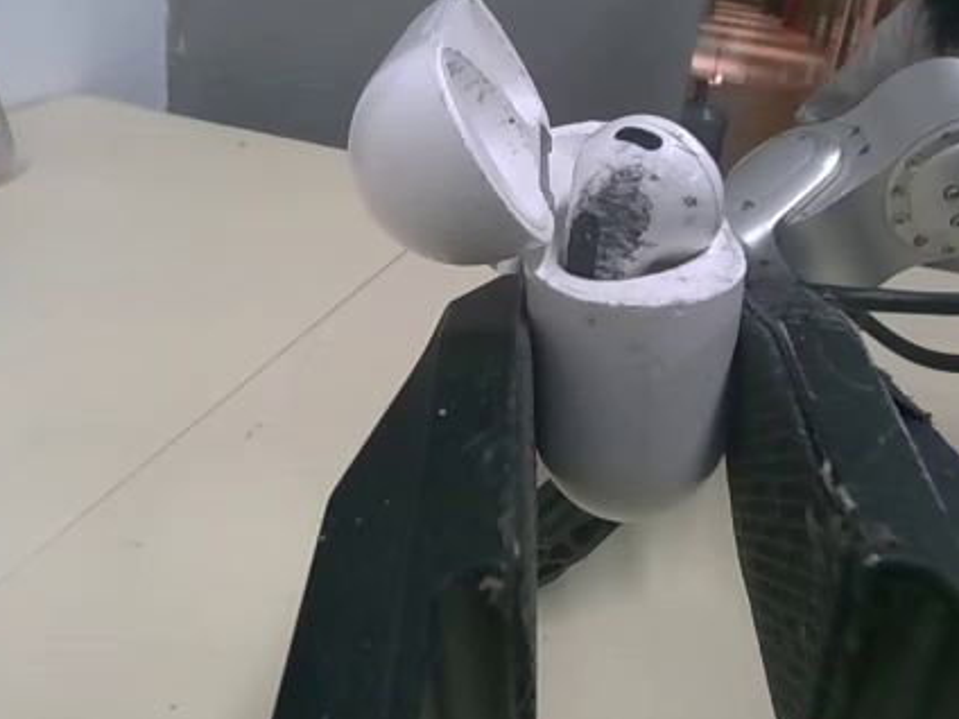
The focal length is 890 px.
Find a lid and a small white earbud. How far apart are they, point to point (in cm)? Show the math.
Lid: at (448, 125), depth ≈ 7.2 cm
Small white earbud: at (645, 204), depth ≈ 7.7 cm
Difference in the image plane ≈ 1.7 cm
Depth difference = 7.7 - 7.2 = 0.5 cm
Straight-line distance = sqrt(difference in the image plane^2 + depth difference^2) = sqrt(1.7^2 + 0.5^2) = 1.8 cm
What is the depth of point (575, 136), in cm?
8.8
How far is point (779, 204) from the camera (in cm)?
29.3
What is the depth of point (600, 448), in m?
0.08
